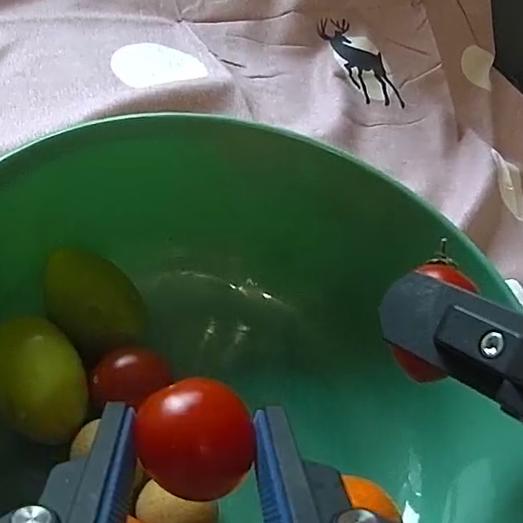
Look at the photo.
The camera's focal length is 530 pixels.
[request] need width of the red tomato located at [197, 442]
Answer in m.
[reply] Close to 0.025 m.
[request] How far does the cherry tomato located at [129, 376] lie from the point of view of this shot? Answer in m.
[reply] The cherry tomato located at [129, 376] sits about 0.177 m away.
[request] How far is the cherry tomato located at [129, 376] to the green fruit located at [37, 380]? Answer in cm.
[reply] approx 3.2 cm
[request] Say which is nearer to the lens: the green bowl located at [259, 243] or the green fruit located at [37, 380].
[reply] The green fruit is in front.
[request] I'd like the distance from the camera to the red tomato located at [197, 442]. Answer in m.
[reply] Approximately 0.107 m.
